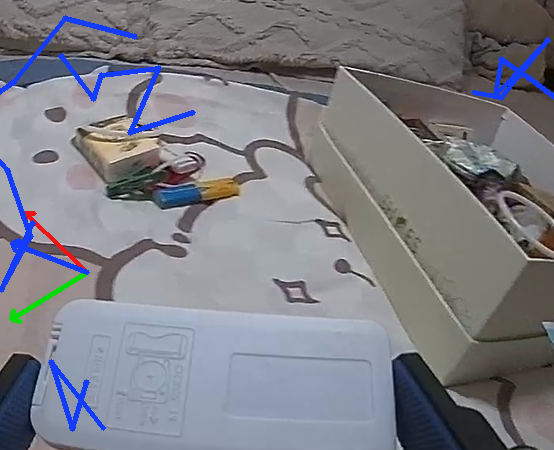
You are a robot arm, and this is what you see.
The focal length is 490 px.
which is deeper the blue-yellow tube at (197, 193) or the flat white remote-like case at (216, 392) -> The blue-yellow tube
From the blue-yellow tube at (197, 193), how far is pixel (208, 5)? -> 47.8 centimeters
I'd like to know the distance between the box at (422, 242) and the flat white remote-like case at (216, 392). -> 29.0 centimeters
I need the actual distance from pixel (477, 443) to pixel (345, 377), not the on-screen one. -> 3.4 centimeters
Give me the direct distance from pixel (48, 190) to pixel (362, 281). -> 26.7 centimeters
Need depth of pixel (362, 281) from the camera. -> 38.7 centimeters
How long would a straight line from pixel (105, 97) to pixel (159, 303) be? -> 29.0 centimeters
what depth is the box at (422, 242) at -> 35.9 centimeters
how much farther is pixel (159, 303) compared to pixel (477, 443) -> 22.9 centimeters
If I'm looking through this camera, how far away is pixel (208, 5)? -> 74.7 centimeters
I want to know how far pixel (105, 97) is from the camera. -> 49.6 centimeters
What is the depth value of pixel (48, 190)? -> 36.9 centimeters
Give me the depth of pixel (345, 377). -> 10.3 centimeters
